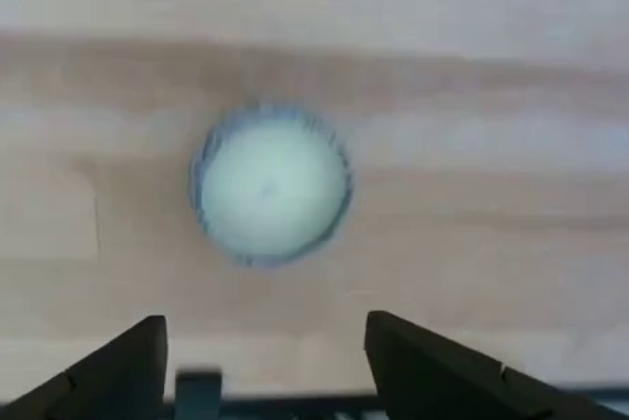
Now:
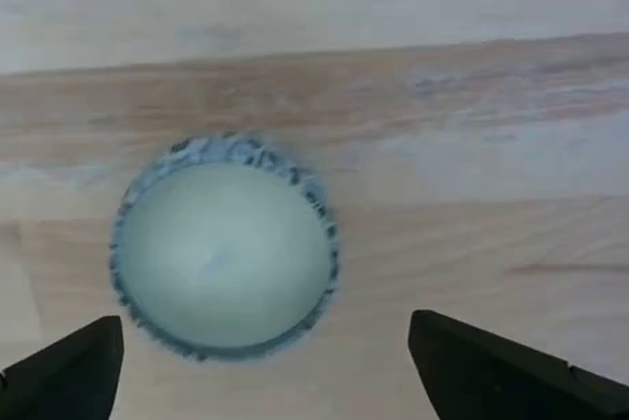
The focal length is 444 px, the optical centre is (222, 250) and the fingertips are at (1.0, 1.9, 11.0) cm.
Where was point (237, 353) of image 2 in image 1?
[272, 259]
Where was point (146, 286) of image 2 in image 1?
[215, 208]
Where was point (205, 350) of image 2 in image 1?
[250, 256]
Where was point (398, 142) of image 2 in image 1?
[394, 119]
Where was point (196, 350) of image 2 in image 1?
[244, 255]
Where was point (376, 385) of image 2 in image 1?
[347, 297]
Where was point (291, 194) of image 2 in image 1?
[329, 151]
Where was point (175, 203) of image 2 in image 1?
[247, 149]
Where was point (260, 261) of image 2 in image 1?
[296, 195]
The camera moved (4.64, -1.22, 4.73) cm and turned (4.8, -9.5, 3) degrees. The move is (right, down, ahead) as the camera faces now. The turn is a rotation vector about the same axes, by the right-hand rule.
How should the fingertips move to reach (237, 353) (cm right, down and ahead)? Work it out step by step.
Same point in image 1: (272, 259)
Lens distortion: small
Without the rotation = (272, 259) rotated by (-4.8, 9.5, -3) degrees = (351, 293)
Shift in x = 351 - 237 = 114 px
Pixels from centre = 351 - 222 = 129 px
Depth = (focal length · move right - pixels from centre · move ahead) / shift = (444 · 4.64 - 129 · 4.73) / 114 = (2060.16 - 610.17) / 114 = 1449.99 / 114 = 12.7 cm
Right of the camera = (x - centre x) · depth / focal length = (237 - 222) · 12.7 / 444 = 0.4 cm
Down from the camera = (y - centre y) · depth / focal length = (353 - 250) · 12.7 / 444 = 2.9 cm
Offset = (right, down, depth) - fingertips = (0.4, 2.9, 12.7) - (1.0, 1.9, 11.0) = (-0.6, 1.0, 1.7) cm
Would the fingertips close on that exact spot? maybe
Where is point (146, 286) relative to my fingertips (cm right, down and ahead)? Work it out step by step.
Same point in image 1: (215, 208)
Lens distortion: small
Without the rotation = (215, 208) rotated by (-4.8, 9.5, -3) degrees = (288, 244)
Shift in x = 288 - 146 = 142 px
Pixels from centre = 288 - 222 = 66 px
Depth = (focal length · move right - pixels from centre · move ahead) / shift = (444 · 4.64 - 66 · 4.73) / 142 = (2060.16 - 312.18) / 142 = 1747.98 / 142 = 12.3 cm
Right of the camera = (x - centre x) · depth / focal length = (146 - 222) · 12.3 / 444 = -2.1 cm
Down from the camera = (y - centre y) · depth / focal length = (286 - 250) · 12.3 / 444 = 1.0 cm
Offset = (right, down, depth) - fingertips = (-2.1, 1.0, 12.3) - (1.0, 1.9, 11.0) = (-3.1, -0.9, 1.3) cm
Would the fingertips close on that exact spot? no
